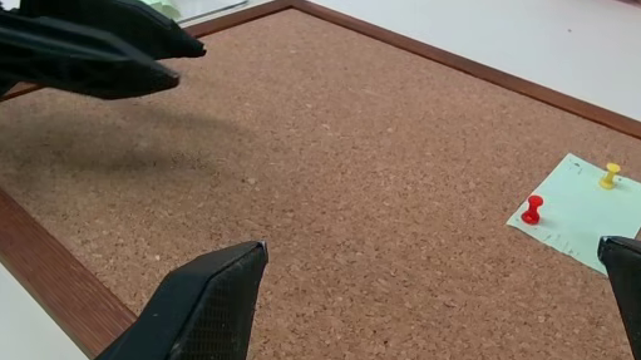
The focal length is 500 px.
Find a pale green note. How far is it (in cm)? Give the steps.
Location: (580, 211)
Opposite edges: (540, 186), (634, 235)
Apparent size = √((634 − 540)² + (235 − 186)²) = 106 px
Physical size ≈ 4.8 cm
Depth = focal length × physical size / apparent size = 500 × 4.8 / 106 = 22.6 cm
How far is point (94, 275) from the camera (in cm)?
18.4
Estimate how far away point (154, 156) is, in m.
0.242
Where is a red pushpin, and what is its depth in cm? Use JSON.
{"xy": [535, 201], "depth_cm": 21.5}
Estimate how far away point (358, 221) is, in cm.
21.5
